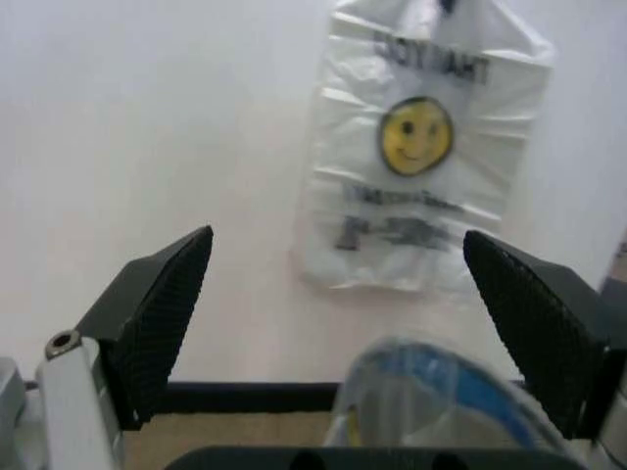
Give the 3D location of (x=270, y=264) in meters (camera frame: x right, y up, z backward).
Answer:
(-0.062, -0.032, -0.498)

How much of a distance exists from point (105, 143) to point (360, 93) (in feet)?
1.07

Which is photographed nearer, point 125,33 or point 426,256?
point 125,33

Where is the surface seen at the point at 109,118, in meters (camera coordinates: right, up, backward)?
(-0.247, 0.109, -0.388)

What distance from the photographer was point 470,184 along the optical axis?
18.69 inches

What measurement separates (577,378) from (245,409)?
582 millimetres

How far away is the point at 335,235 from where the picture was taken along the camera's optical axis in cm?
46.4

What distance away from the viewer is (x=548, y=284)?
0.281 feet

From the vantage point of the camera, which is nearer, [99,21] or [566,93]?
[99,21]

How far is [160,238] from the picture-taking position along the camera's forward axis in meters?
0.45

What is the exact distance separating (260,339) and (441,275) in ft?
1.02

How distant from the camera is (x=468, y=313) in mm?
614

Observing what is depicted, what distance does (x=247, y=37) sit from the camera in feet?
1.27

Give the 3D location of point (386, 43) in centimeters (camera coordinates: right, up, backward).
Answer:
(9.7, 18.5, -40.2)

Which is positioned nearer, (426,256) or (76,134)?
(76,134)

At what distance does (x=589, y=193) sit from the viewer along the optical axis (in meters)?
0.57

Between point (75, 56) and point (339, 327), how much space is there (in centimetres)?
47.1

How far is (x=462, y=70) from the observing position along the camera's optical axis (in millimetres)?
438

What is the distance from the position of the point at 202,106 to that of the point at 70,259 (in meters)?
0.25

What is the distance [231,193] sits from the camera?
1.469ft

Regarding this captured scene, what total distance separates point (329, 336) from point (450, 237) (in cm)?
24.0
